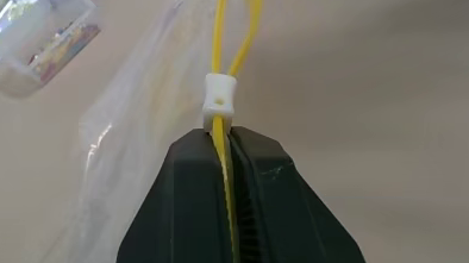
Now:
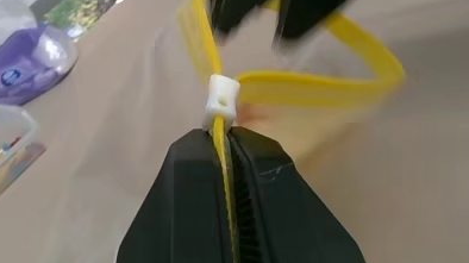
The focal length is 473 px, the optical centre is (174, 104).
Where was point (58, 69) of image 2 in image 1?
out of view
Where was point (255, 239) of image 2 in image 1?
on the gripper
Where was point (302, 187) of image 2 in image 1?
on the gripper
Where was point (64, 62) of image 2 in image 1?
out of view
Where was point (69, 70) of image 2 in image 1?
out of view
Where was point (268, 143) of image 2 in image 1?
on the gripper
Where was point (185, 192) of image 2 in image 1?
on the gripper
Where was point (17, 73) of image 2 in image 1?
out of view
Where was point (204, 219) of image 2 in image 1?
on the gripper
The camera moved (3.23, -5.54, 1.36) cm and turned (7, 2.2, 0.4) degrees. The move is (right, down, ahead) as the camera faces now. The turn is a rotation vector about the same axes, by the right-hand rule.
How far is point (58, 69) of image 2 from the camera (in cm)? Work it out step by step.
Same point in image 1: out of view, so can't triangulate
Depth by eye: about 53.2 cm
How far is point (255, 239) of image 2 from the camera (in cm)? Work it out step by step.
Same point in image 1: it moves with the camera, so can't triangulate
Depth by eye: about 6.6 cm
